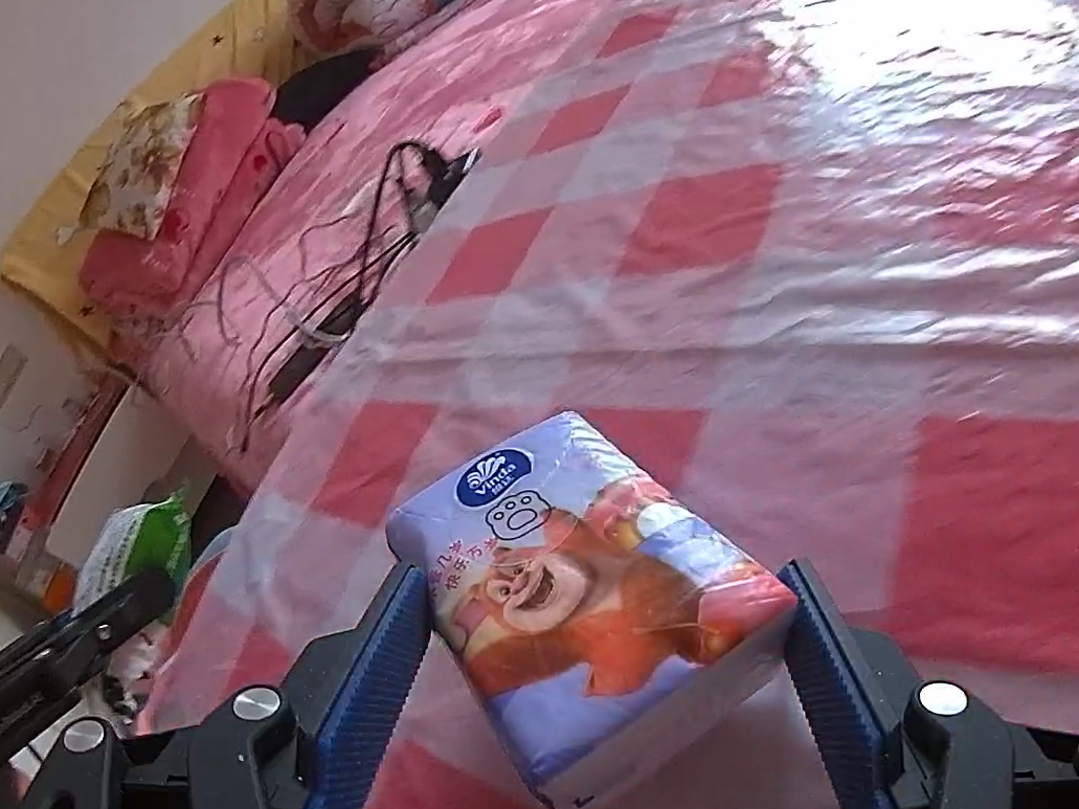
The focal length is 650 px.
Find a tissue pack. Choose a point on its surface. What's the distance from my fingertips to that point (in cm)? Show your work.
Where the fingertips would meet: at (616, 588), depth ≈ 12.9 cm
Tissue pack: at (606, 626), depth ≈ 10.1 cm
Forward = object depth − fingertip depth = 10.1 − 12.9 = -2.8 cm
Right of the fingertips ≈ -0.2 cm
Down from the fingertips ≈ -0.2 cm
Straight-line distance = √(forward² + right² + down²) = √((-2.8)² + (-0.2)² + (-0.2)²) = 2.8 cm
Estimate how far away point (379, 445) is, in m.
0.25
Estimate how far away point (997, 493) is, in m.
0.12
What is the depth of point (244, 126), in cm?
138.3
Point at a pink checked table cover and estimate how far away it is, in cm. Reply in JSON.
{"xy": [1002, 272], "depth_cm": 14.5}
